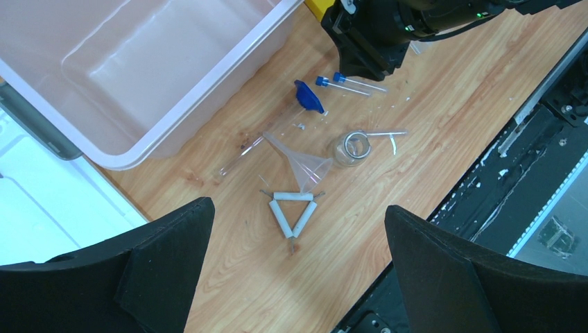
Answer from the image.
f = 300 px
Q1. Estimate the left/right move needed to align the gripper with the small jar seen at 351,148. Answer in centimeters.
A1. Approximately 6.3 cm right.

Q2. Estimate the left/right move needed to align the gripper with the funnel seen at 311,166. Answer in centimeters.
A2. Approximately 1.4 cm right.

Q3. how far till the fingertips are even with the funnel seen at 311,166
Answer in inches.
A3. Around 7.1 in to go.

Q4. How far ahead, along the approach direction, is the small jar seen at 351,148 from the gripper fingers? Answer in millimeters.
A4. About 179 mm.

